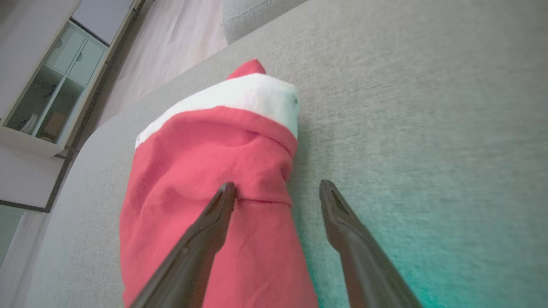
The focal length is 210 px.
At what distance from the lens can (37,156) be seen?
1601 millimetres

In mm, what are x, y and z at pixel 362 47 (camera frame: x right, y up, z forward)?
(64, 89, 150)

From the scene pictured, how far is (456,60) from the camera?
0.368 feet

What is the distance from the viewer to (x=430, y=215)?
95 millimetres

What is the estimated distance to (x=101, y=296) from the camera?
0.726ft

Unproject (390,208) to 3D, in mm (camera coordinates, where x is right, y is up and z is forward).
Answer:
(58, -19, 104)

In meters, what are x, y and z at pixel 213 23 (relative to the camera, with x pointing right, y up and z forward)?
(-0.375, 0.916, 1.283)

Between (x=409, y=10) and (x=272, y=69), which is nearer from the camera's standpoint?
(x=409, y=10)

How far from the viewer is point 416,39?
0.425ft

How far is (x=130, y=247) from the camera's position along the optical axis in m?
0.145

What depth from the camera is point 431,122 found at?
108mm

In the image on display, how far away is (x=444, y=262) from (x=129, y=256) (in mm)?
184

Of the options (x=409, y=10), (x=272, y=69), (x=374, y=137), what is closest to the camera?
(x=374, y=137)

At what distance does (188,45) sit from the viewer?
1379 mm

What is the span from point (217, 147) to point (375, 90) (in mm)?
104

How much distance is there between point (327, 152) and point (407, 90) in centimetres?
5.8

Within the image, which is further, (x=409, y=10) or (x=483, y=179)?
(x=409, y=10)

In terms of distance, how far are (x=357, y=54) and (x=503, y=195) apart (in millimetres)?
121

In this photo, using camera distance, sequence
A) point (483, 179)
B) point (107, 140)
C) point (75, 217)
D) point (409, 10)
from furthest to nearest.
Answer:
point (107, 140) > point (75, 217) > point (409, 10) > point (483, 179)

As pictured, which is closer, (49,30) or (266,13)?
(266,13)

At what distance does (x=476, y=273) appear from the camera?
8.1cm

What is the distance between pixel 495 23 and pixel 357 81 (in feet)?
0.257

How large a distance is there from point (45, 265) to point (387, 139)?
605 millimetres
